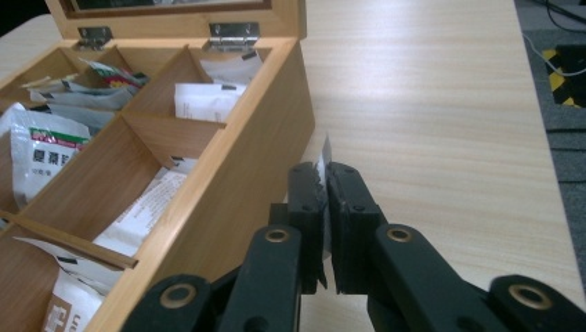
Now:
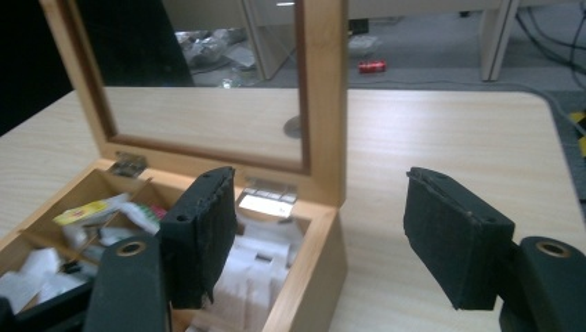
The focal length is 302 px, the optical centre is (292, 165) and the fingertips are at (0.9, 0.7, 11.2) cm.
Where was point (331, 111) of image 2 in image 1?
out of view
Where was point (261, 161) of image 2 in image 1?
[224, 3]
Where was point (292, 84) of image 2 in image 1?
out of view
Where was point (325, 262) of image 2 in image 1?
[286, 82]
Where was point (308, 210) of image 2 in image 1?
[270, 42]
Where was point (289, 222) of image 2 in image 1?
[252, 56]
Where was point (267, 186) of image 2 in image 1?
[231, 29]
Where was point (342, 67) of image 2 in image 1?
out of view
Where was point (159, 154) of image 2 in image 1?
[122, 20]
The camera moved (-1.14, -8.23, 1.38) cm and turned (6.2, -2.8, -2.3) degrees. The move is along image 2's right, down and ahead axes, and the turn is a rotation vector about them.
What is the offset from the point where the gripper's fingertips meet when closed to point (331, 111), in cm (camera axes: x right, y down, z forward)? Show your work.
Match in image 1: out of view, so can't triangulate
Depth ≈ 15.6 cm
Right of the camera = (x − centre x) × depth ÷ focal length = (331 − 292) × 15.6 ÷ 302 = 2.0 cm
Down from the camera = (y − centre y) × depth ÷ focal length = (111 − 165) × 15.6 ÷ 302 = -2.8 cm
Offset = (right, down, depth) − fingertips = (2.0, -2.8, 15.6) − (0.9, 0.7, 11.2) = (1.1, -3.5, 4.4) cm
If I closed now, would that point be between the fingertips? no
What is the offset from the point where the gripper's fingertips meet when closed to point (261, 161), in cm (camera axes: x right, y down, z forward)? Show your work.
Match in image 1: (224, 3)
Lens distortion: small
Corrected for the turn = (224, 3) rotated by (-6.2, 2.8, 2.3) degrees = (248, 42)
Shift in y = 42 − 161 = -119 px
Pixels from centre = 42 − 165 = -123 px
Depth = (focal length × move down − pixels from centre × move ahead) ÷ shift = (302 × (-8.23) − (-123) × 1.38) ÷ (-119) = (-2485.46 − (-169.74)) ÷ (-119) = -2315.72 ÷ (-119) = 19.5 cm
Right of the camera = (x − centre x) × depth ÷ focal length = (261 − 292) × 19.5 ÷ 302 = -2.0 cm
Down from the camera = (y − centre y) × depth ÷ focal length = (161 − 165) × 19.5 ÷ 302 = -0.3 cm
Offset = (right, down, depth) − fingertips = (-2.0, -0.3, 19.5) − (0.9, 0.7, 11.2) = (-2.9, -1.0, 8.3) cm
If I closed now, would that point be between the fingertips? no
